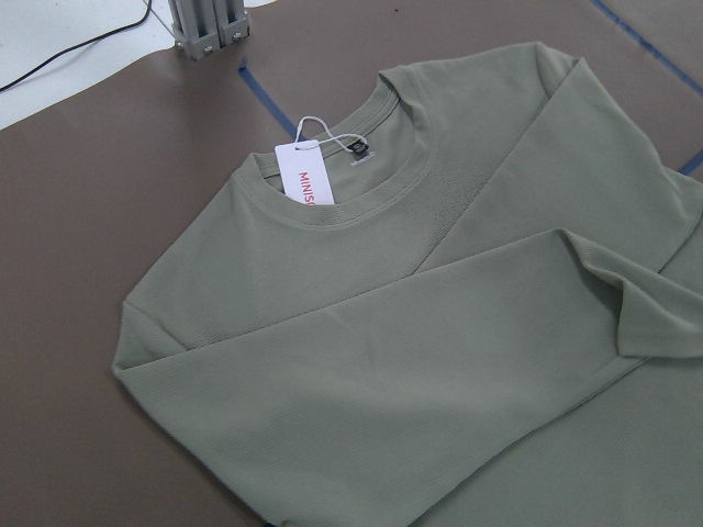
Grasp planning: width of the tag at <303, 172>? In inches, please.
1.6 in.
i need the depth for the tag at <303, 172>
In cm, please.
45.9 cm.
